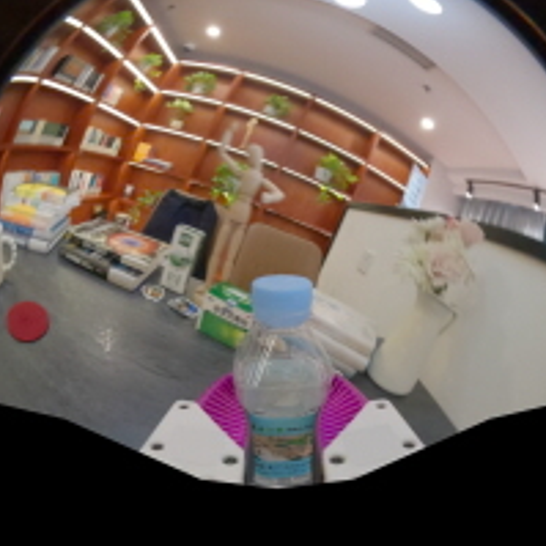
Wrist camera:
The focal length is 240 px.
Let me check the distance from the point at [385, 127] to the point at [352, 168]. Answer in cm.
Around 62.5cm, point to point.
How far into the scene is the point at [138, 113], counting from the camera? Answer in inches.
Roughly 74.2in from the viewpoint.
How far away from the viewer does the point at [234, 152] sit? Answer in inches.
Looks like 83.4in.
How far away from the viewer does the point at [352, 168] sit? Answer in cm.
226.8cm or so.
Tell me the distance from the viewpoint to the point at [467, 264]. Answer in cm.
About 30.6cm.
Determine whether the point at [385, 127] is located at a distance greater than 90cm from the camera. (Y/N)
Y
